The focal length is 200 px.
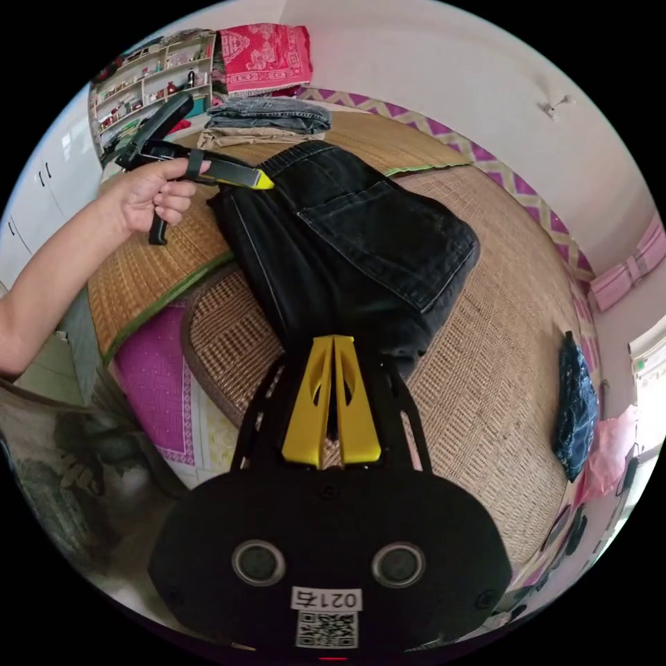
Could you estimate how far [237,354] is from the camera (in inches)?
8.69

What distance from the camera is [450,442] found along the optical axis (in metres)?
0.222

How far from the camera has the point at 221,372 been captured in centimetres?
20.9

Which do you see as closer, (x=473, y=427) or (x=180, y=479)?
(x=180, y=479)

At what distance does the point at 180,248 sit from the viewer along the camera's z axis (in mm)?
248

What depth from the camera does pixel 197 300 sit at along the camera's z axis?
0.228m

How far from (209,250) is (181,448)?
0.284 metres

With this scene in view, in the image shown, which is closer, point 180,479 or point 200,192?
point 180,479

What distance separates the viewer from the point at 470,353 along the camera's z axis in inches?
11.03

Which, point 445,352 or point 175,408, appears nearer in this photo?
point 175,408

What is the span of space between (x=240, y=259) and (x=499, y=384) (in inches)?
18.03

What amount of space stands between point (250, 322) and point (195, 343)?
76mm

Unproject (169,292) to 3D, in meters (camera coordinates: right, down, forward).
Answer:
(-0.239, -0.068, 0.221)

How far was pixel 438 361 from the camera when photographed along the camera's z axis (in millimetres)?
261

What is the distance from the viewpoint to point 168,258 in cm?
23.9

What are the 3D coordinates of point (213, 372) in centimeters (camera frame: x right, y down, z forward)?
(-14.5, 3.8, 20.7)

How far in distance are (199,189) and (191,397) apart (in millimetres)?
427

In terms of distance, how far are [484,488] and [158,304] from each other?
56.0cm

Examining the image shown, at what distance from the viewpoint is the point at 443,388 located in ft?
0.814

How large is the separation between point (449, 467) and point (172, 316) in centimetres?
43.9

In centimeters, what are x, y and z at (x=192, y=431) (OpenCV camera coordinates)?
(-17.7, 11.2, 19.1)
